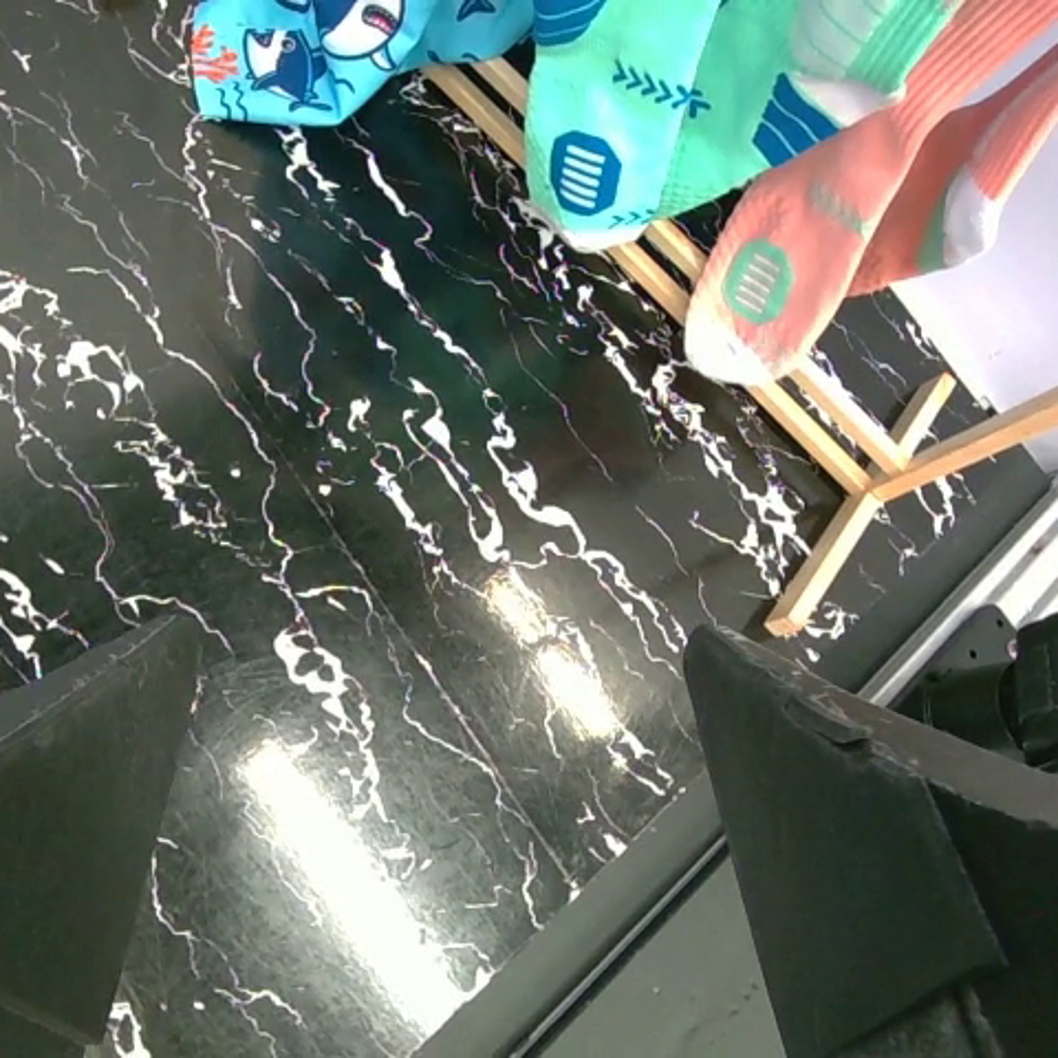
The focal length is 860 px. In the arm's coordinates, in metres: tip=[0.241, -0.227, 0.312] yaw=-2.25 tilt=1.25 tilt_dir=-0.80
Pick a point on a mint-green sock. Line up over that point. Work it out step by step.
Mint-green sock: at (613, 67)
Spot straight below the gripper: (241, 787)
Offset right in the image ~ 0.134 m
Offset up in the image ~ 0.342 m
Image right, in the arm's axes = (cos(yaw), sin(yaw)) = (cos(-2.25), sin(-2.25)) = (-0.628, -0.778)
Image up, in the arm's axes = (-sin(yaw), cos(yaw)) = (0.778, -0.628)
Move = offset right * image right + offset up * image up = 0.134 * (-0.628, -0.778) + 0.342 * (0.778, -0.628) = (0.182, -0.319) m
Goal = tip + move = (0.241, -0.227) + (0.182, -0.319) = (0.423, -0.546) m
Length of the move = sqrt(0.182**2 + (-0.319)**2) = 0.367 m
Lined up before the move (within 0.02 m)? 0.367 >= 0.02, so no
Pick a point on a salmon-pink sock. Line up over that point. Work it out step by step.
Salmon-pink sock: at (781, 270)
Spot straight below the gripper: (241, 787)
Offset right in the image ~ 0.276 m
Offset up in the image ~ 0.298 m
Image right, in the arm's axes = (cos(yaw), sin(yaw)) = (cos(-2.25), sin(-2.25)) = (-0.628, -0.778)
Image up, in the arm's axes = (-sin(yaw), cos(yaw)) = (0.778, -0.628)
Move = offset right * image right + offset up * image up = 0.276 * (-0.628, -0.778) + 0.298 * (0.778, -0.628) = (0.059, -0.402) m
Goal = tip + move = (0.241, -0.227) + (0.059, -0.402) = (0.300, -0.629) m
Length of the move = sqrt(0.059**2 + (-0.402)**2) = 0.406 m
Lined up before the move (within 0.02 m)? 0.406 >= 0.02, so no
